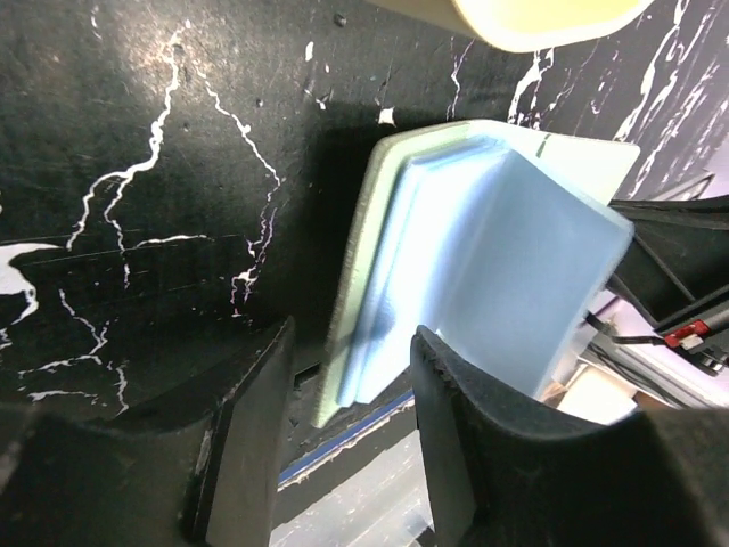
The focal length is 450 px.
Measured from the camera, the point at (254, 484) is 9.4 centimeters away.
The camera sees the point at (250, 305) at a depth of 13.2 centimeters.
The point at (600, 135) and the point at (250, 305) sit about 22.3 centimeters from each other.
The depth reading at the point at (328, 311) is 16.2 centimeters.
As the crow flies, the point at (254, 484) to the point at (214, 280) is 5.1 centimeters.
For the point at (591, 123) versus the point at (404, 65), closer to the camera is the point at (404, 65).
